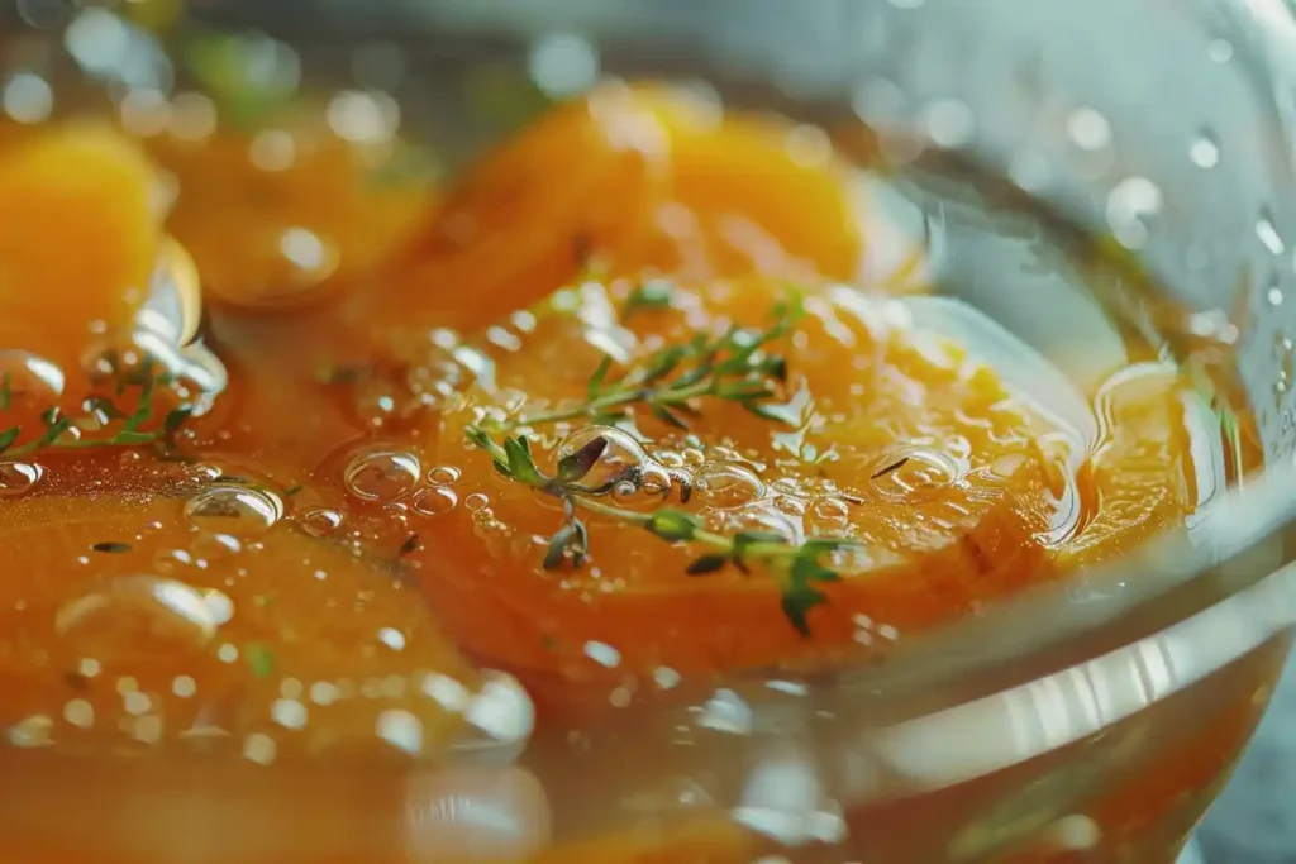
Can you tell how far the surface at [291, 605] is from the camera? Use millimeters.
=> Estimated at 130 millimeters.
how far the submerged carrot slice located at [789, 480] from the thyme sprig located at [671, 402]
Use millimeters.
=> roughly 11 millimeters
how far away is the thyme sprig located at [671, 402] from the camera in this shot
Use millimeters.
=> I'd say 150 millimeters.
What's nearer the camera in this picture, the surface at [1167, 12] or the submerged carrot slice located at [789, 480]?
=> The submerged carrot slice located at [789, 480] is nearer the lens.
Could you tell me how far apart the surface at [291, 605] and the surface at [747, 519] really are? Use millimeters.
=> Close to 31 millimeters.
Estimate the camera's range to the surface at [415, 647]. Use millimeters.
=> Depth: 127 millimeters.
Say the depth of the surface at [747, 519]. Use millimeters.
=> It's roughly 139 millimeters from the lens.
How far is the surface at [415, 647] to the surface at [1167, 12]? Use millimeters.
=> Straight line: 97 millimeters.
